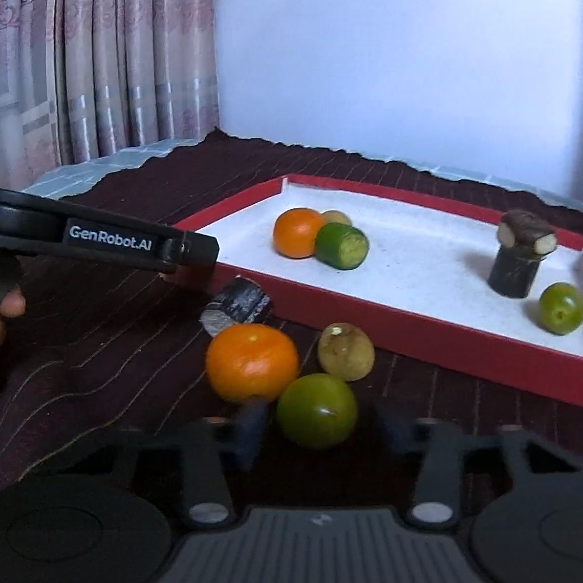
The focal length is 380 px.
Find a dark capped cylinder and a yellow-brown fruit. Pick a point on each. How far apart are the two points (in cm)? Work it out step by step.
Dark capped cylinder: at (518, 260), depth ~ 23.2 cm
Yellow-brown fruit: at (345, 352), depth ~ 18.1 cm
Offset across the image ~ 13.3 cm
Depth offset = 23.2 - 18.1 = 5.1 cm
Straight-line distance = sqrt(offset across the image**2 + depth offset**2) = sqrt(13.3**2 + 5.1**2) = 14.2 cm
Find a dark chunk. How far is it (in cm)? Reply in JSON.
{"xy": [237, 308], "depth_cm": 19.6}
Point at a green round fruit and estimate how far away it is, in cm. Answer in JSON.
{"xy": [562, 308], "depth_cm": 20.4}
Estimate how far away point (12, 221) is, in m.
0.103
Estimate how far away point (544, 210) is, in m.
0.428
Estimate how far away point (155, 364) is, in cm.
19.8
